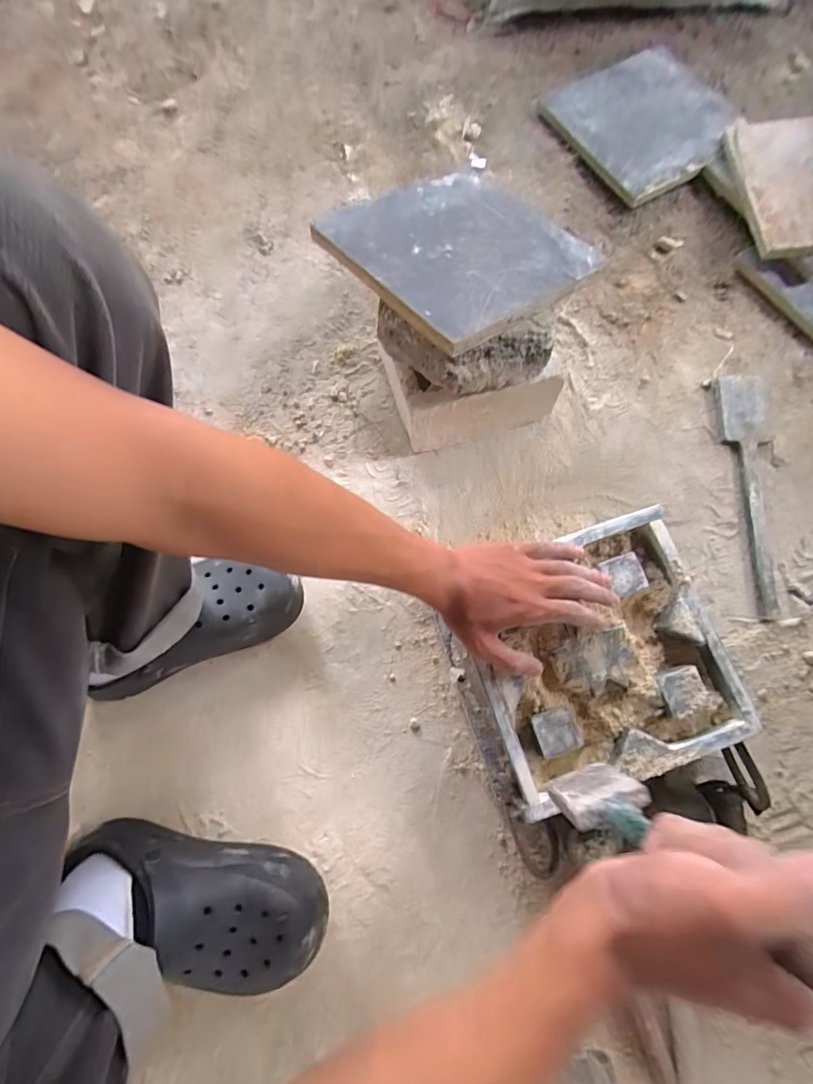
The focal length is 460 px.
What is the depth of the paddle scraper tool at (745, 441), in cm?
60.1
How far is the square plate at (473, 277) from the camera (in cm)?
53.3
